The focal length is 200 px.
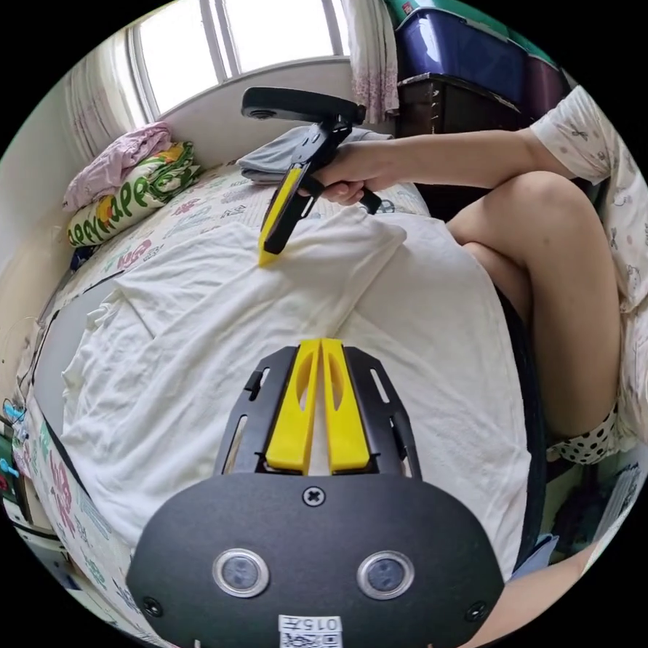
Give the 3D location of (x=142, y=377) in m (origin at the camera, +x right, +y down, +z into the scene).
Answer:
(-0.282, 0.078, 0.235)

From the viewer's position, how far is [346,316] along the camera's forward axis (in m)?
0.253

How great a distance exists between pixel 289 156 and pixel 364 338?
0.719m

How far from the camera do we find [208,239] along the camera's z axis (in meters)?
0.394

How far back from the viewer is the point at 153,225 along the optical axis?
2.400ft

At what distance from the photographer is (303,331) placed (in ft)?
0.796

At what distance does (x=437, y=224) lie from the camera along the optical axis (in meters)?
0.380

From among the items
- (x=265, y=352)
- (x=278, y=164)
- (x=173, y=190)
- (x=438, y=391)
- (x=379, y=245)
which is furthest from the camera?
(x=173, y=190)

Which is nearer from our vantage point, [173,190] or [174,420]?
[174,420]

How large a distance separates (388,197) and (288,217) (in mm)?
372

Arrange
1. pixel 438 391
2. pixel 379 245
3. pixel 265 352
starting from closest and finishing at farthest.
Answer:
pixel 438 391, pixel 265 352, pixel 379 245

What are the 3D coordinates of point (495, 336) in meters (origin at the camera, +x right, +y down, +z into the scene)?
(0.233, 0.013, 0.220)

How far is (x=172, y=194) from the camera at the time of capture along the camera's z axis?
0.995 metres

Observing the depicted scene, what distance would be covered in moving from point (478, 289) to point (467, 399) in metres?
0.178

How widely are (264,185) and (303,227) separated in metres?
0.462

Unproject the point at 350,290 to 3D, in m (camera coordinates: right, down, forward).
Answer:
(0.035, -0.045, 0.270)

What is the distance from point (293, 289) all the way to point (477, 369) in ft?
0.844

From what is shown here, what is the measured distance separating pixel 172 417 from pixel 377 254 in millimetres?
366

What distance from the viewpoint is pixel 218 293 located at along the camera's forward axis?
0.298 m

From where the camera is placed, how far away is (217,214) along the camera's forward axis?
0.571 m

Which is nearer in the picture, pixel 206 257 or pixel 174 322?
pixel 174 322

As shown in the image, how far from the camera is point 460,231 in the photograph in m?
0.363

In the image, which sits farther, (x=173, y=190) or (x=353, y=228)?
(x=173, y=190)
